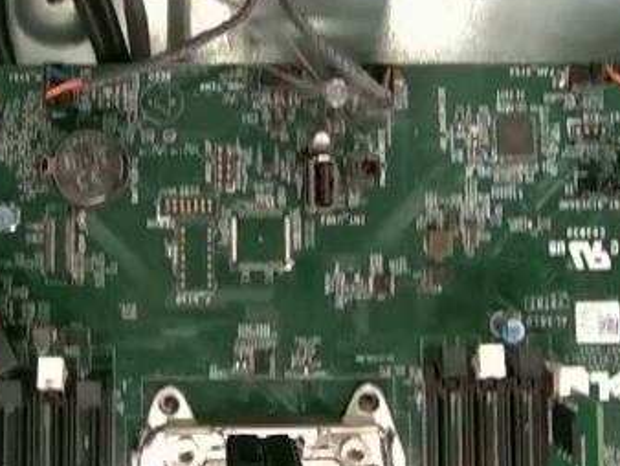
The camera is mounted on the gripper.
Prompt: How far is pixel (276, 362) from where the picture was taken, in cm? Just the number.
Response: 20.8

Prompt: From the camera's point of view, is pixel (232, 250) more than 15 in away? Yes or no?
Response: No

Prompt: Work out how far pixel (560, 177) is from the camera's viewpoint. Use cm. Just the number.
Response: 21.6

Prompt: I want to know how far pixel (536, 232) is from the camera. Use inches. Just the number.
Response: 8.5

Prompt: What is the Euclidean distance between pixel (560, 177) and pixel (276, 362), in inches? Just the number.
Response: 3.8

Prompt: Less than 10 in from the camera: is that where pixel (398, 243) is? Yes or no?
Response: Yes

